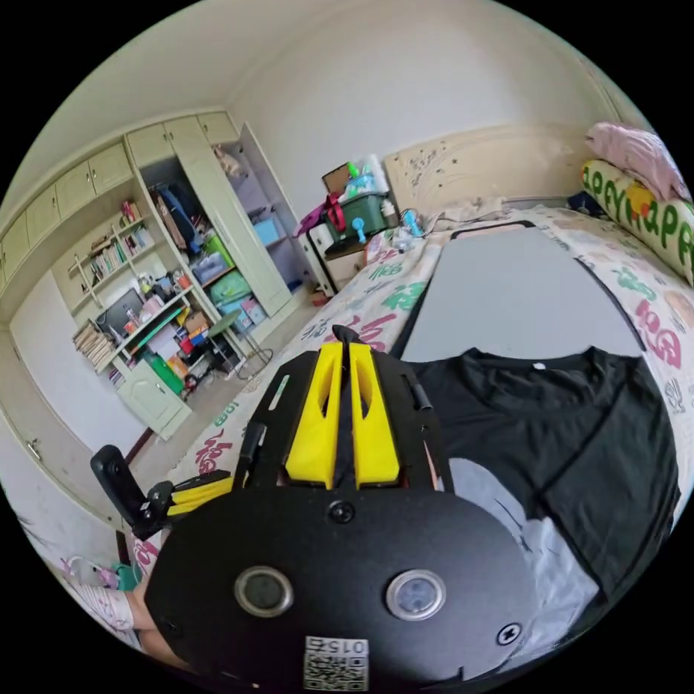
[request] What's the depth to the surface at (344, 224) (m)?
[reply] 2.12m.
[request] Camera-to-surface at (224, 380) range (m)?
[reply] 2.53m.
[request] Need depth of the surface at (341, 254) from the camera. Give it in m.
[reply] 2.09m.
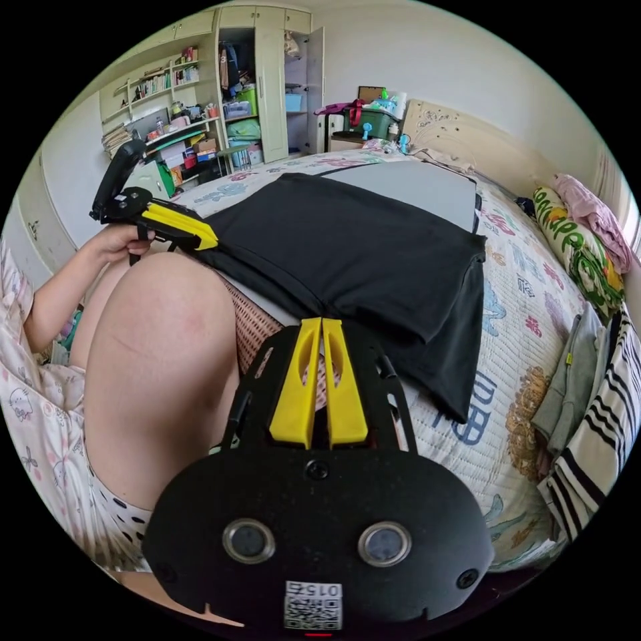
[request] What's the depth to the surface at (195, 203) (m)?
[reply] 0.60m.
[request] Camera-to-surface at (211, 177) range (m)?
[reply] 2.10m.
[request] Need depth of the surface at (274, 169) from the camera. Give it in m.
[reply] 0.84m.
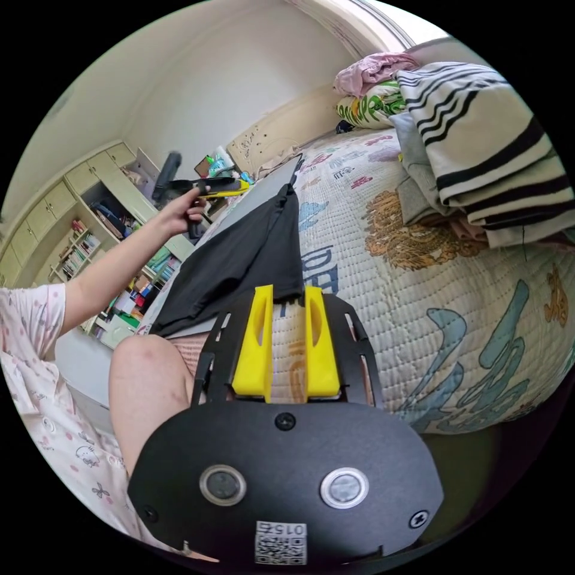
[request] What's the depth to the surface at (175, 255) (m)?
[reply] 3.23m.
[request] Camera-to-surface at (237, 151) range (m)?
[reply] 2.38m.
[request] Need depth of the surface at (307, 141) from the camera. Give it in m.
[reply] 2.10m.
